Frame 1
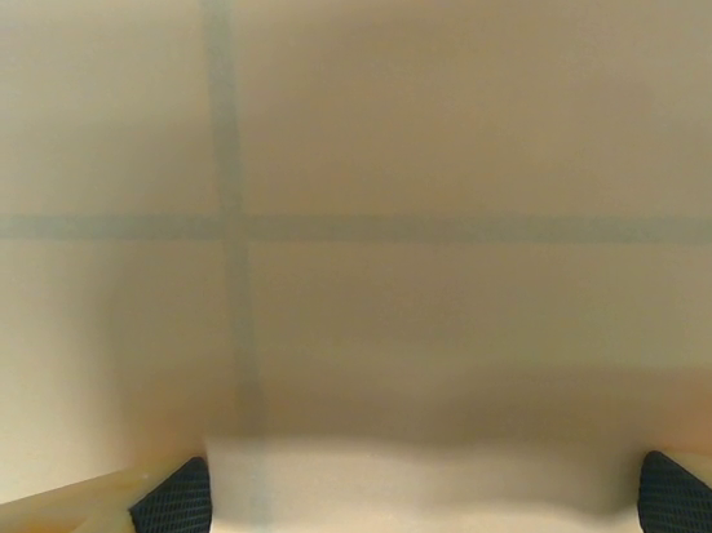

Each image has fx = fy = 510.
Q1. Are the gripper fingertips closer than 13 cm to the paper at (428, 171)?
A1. Yes.

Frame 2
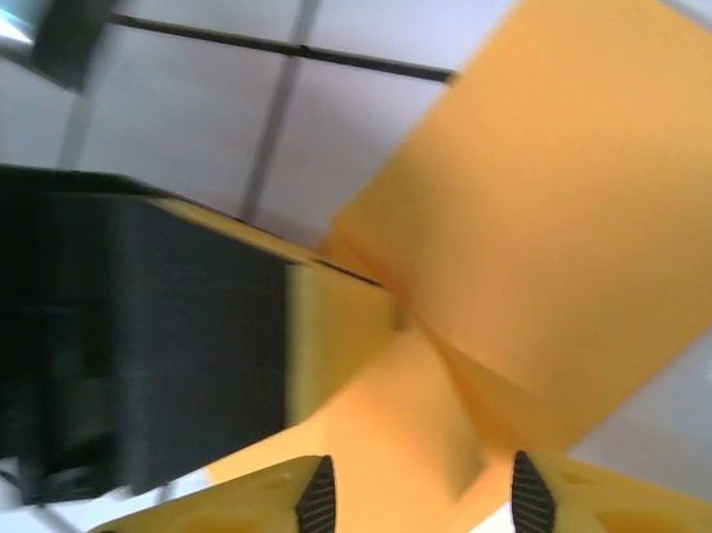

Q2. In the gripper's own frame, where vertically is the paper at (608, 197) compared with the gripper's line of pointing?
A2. Up 3.6 cm.

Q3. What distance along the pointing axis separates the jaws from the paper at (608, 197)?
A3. 5.9 cm.

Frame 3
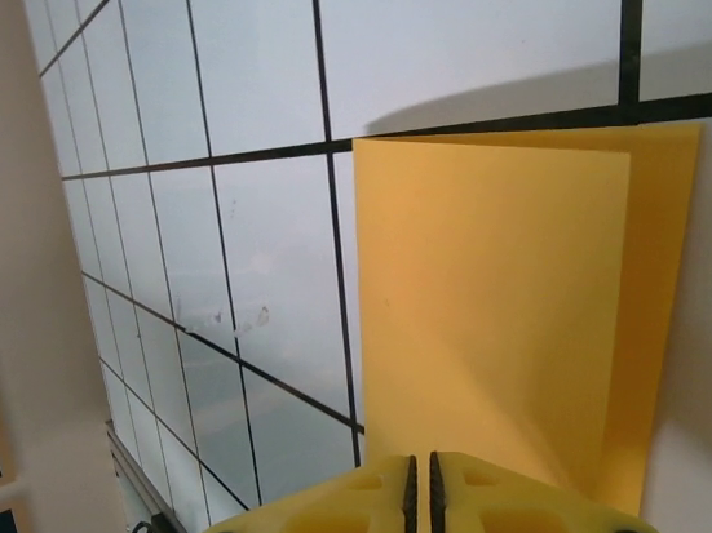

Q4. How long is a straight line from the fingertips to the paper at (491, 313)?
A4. 3.6 cm.

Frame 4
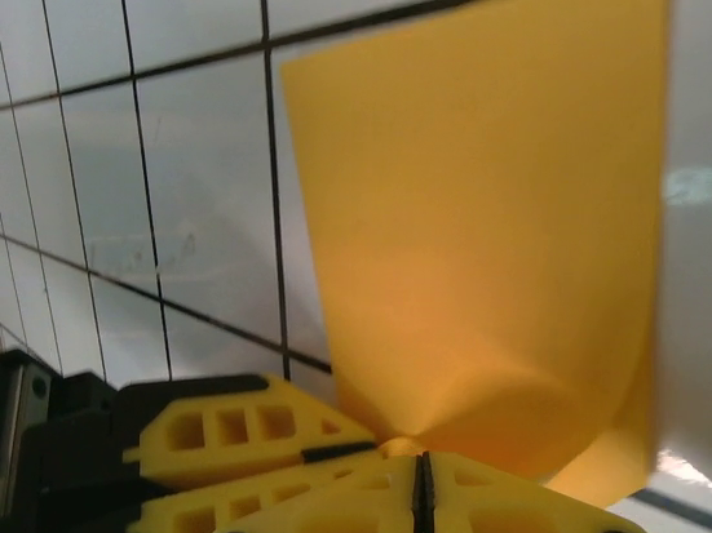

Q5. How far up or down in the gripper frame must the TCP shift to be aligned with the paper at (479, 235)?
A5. Up 3.1 cm.

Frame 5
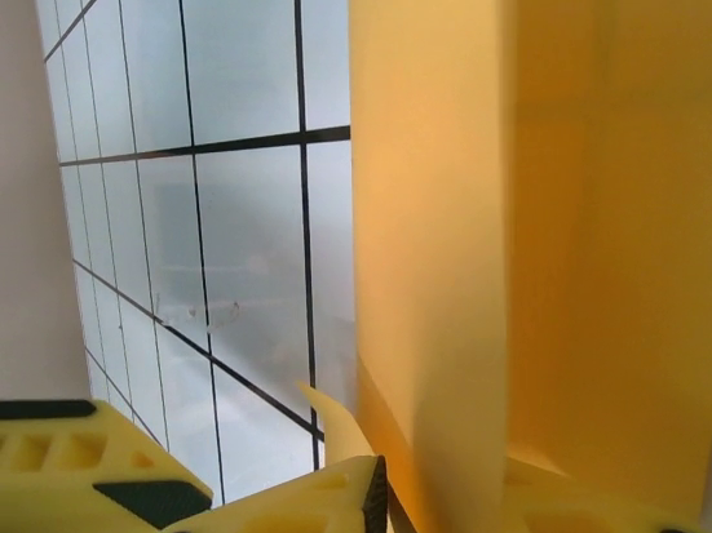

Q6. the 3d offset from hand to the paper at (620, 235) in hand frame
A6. Right 3.3 cm, up 4.2 cm, forward 1.4 cm.

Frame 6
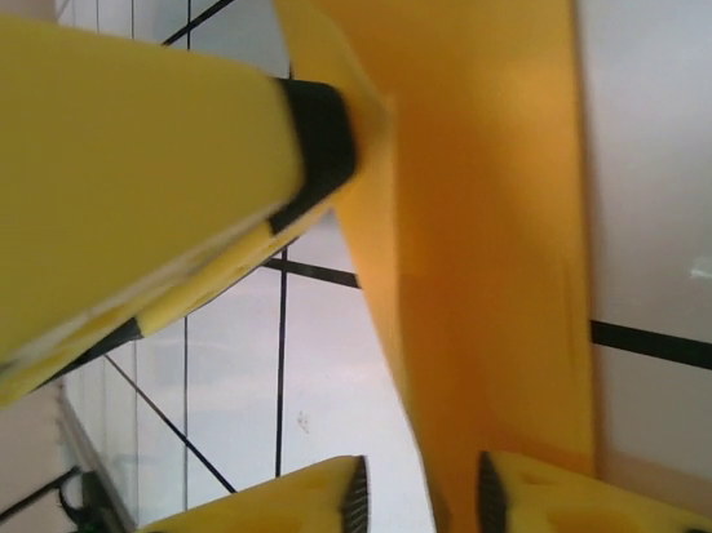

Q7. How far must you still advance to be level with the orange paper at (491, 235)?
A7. 2.8 cm.

